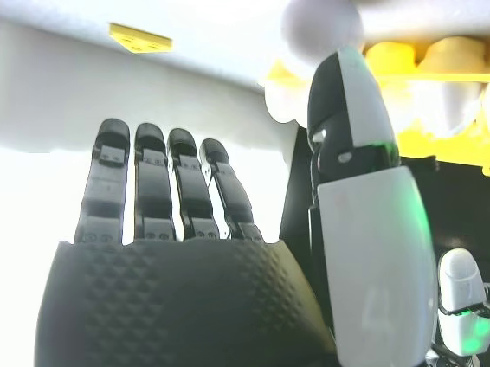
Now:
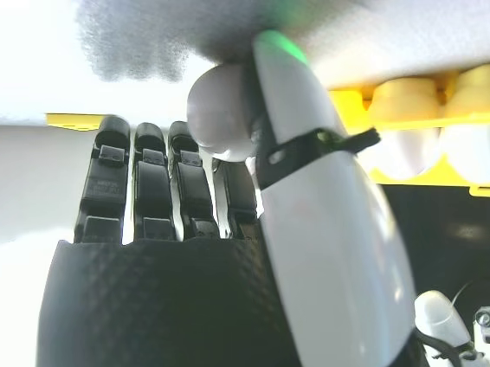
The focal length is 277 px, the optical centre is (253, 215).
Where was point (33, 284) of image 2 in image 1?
[59, 196]
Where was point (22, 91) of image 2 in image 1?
out of view
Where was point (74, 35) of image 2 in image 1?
out of view
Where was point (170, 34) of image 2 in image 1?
out of view
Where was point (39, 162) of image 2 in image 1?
[80, 79]
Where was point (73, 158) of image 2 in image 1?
[112, 83]
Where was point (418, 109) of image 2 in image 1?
[467, 65]
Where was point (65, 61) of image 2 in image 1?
out of view
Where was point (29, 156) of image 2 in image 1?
[72, 71]
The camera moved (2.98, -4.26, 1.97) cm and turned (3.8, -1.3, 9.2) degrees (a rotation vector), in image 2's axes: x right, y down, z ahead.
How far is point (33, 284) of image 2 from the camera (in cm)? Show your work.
Same point in image 1: (59, 196)
Lens distortion: too large to triangulate
Depth ≈ 29.9 cm
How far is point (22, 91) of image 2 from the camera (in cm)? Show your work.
Same point in image 1: out of view, so can't triangulate
Depth ≈ 16.1 cm
